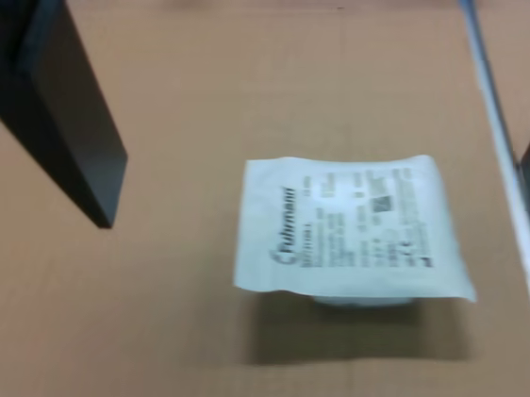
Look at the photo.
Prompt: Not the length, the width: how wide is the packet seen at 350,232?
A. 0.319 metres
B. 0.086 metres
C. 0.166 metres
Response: B

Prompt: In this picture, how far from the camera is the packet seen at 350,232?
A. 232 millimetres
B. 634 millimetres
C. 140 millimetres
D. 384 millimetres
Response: A

